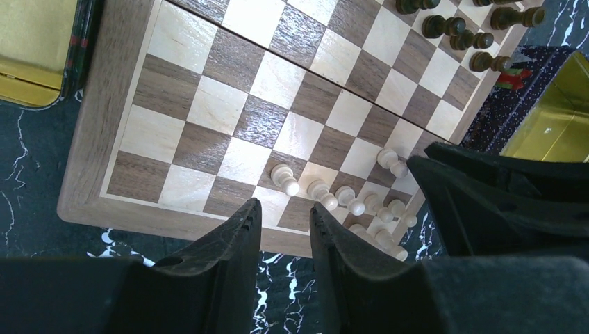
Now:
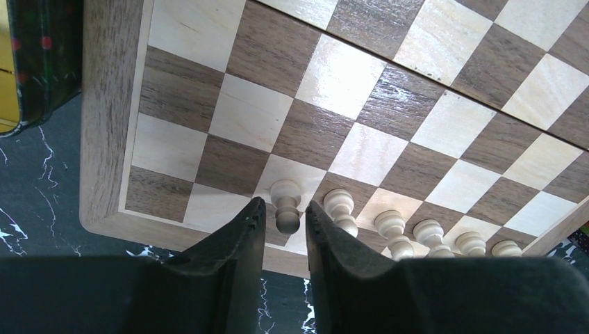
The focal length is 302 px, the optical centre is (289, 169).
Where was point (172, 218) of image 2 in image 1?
[149, 199]
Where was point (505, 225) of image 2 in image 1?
[392, 187]
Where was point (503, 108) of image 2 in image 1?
[375, 101]
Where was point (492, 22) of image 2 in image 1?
[361, 49]
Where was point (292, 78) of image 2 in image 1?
[247, 79]
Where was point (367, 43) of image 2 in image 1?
[293, 58]
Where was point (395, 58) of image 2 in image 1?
[310, 68]
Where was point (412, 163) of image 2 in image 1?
[328, 141]
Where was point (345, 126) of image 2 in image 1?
[282, 115]
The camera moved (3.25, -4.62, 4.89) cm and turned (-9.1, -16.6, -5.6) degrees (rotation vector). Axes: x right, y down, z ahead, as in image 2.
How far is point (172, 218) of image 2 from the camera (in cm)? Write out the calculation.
Match in image 1: (149, 199)
Lens distortion: small
With the camera's turn undone = (149, 199) rotated by (9.1, 16.6, 5.6) degrees = (245, 142)
Disparity in y = 142 − 218 = -76 px
Pixels from centre = 142 − 169 = -27 px
Depth = (focal length × move down − pixels from centre × move ahead) ÷ disparity = (302 × (-4.62) − (-27) × 4.89) ÷ (-76) = (-1395.24 − (-132.03)) ÷ (-76) = -1263.21 ÷ (-76) = 16.6 cm
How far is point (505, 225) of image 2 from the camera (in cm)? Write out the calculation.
Match in image 1: (392, 187)
Lens distortion: small
With the camera's turn undone = (392, 187) rotated by (9.1, 16.6, 5.6) degrees = (504, 154)
Disparity in y = 154 − 225 = -71 px
Pixels from centre = 154 − 169 = -15 px
Depth = (focal length × move down − pixels from centre × move ahead) ÷ disparity = (302 × (-4.62) − (-15) × 4.89) ÷ (-71) = (-1395.24 − (-73.35)) ÷ (-71) = -1321.89 ÷ (-71) = 18.6 cm
